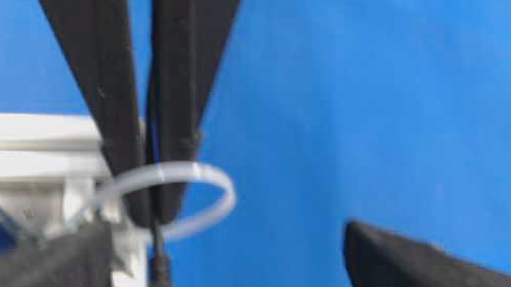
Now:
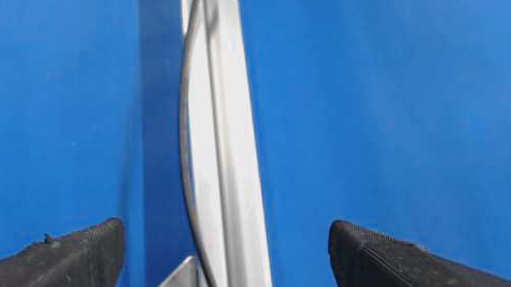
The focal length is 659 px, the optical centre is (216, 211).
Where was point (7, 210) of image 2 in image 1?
out of view
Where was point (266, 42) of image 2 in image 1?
out of view
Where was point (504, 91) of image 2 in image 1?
out of view
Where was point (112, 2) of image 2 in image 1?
out of view
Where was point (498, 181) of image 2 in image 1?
out of view
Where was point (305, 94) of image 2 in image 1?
out of view
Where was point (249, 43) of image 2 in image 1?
out of view
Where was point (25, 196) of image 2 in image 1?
out of view
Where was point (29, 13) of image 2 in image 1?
out of view
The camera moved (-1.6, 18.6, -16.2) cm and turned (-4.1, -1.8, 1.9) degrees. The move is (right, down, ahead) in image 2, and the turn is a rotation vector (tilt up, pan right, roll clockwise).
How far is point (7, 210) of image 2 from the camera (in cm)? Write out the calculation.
In image 1: out of view, so can't triangulate
Estimated depth: about 29.8 cm
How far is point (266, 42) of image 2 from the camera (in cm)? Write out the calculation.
In image 1: out of view, so can't triangulate
Estimated depth: about 37.3 cm
